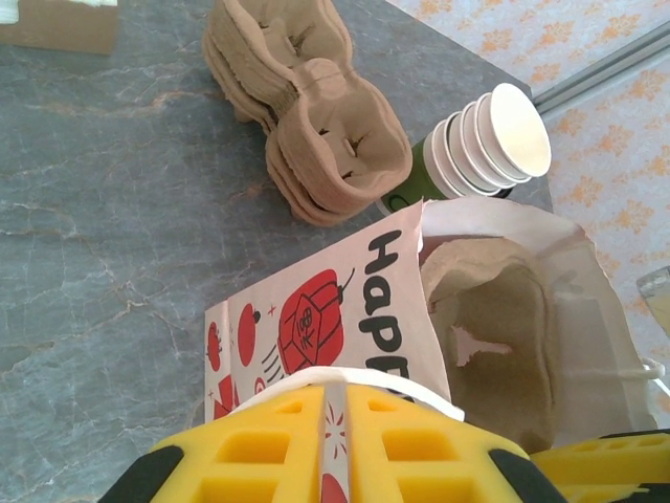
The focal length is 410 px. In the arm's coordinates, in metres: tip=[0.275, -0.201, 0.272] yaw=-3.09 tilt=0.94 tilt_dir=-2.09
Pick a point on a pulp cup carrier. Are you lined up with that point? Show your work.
Pulp cup carrier: pixel (492, 325)
Going straight down, the gripper lands at: (128, 388)
Offset right in the image: about 0.132 m
Offset up in the image: about 0.031 m
Image right, in the arm's axes = (cos(yaw), sin(yaw)) = (cos(-3.09), sin(-3.09)) = (-0.999, -0.052)
Image up, in the arm's axes = (-sin(yaw), cos(yaw)) = (0.052, -0.999)
Move = offset right * image right + offset up * image up = 0.132 * (-0.999, -0.052) + 0.031 * (0.052, -0.999) = (-0.130, -0.038) m
Goal = tip + move = (0.275, -0.201) + (-0.130, -0.038) = (0.145, -0.239) m
Length of the move = sqrt((-0.130)^2 + (-0.038)^2) = 0.135 m
Lined up (within 0.02 m)? 0.135 >= 0.02, so no
